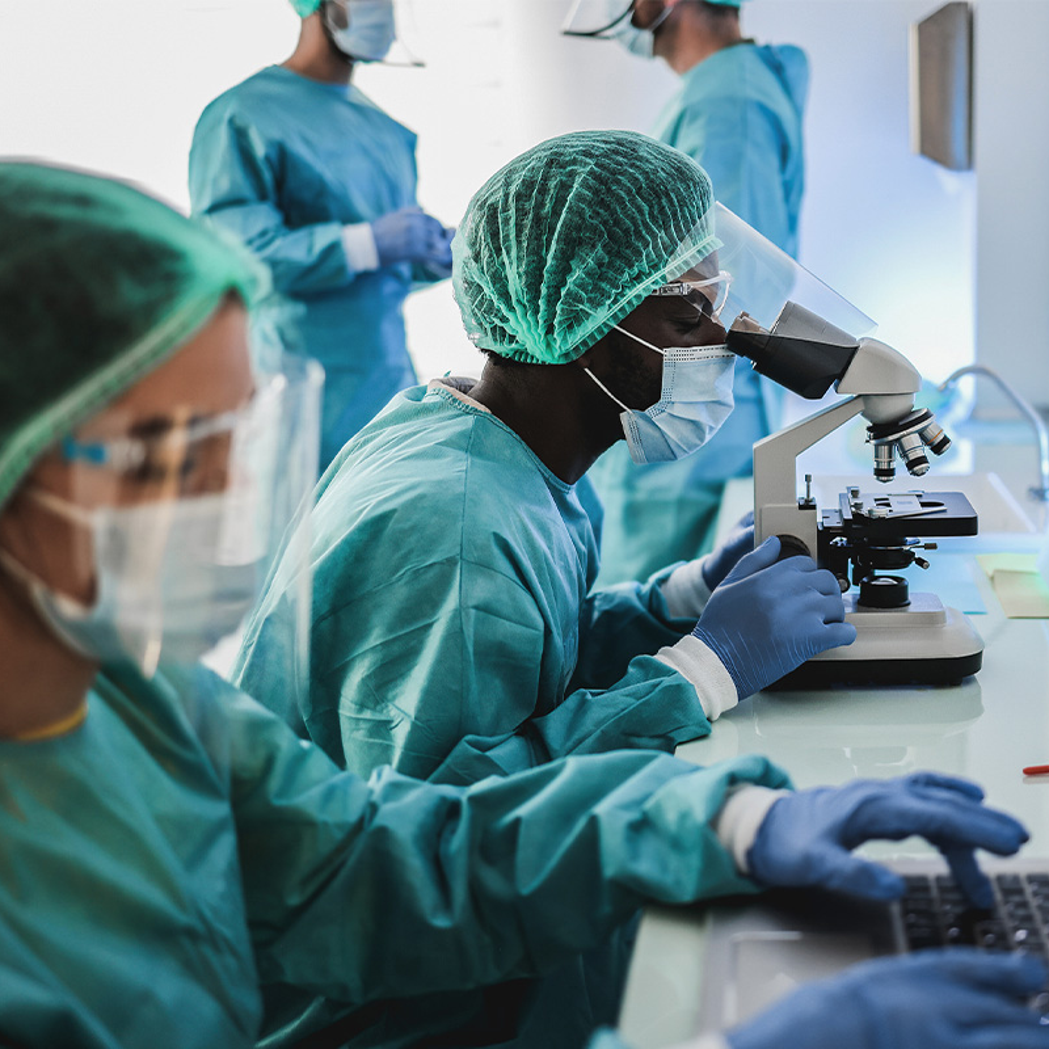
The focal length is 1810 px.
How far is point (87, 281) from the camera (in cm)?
108.1
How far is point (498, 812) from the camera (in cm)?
134.5
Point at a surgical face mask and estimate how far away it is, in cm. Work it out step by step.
Location: (148, 580)
Endpoints: (30, 598), (258, 560)
Apparent size = sqrt((258 - 30)^2 + (598 - 560)^2) = 231 px
True size: about 14.4 cm
Depth = focal length * true size / apparent size = 1810 * 14.4 / 231 = 112.8 cm
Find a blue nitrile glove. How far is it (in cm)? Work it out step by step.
Location: (879, 816)
Endpoints: (749, 850), (1019, 824)
Apparent size = sqrt((1019 - 749)^2 + (850 - 824)^2) = 271 px
True size: about 18.9 cm
Depth = focal length * true size / apparent size = 1810 * 18.9 / 271 = 126.2 cm
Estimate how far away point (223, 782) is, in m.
1.297
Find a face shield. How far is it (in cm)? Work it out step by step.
Location: (177, 522)
Endpoints: (57, 632), (319, 396)
Apparent size = sqrt((319 - 57)^2 + (632 - 396)^2) = 353 px
True size: about 22.0 cm
Depth = focal length * true size / apparent size = 1810 * 22.0 / 353 = 112.8 cm
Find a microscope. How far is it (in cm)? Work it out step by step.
Location: (860, 513)
Endpoints: (795, 302), (915, 683)
Apparent size = sqrt((915 - 795)^2 + (683 - 302)^2) = 399 px
True size: about 38.5 cm
Depth = focal length * true size / apparent size = 1810 * 38.5 / 399 = 174.6 cm
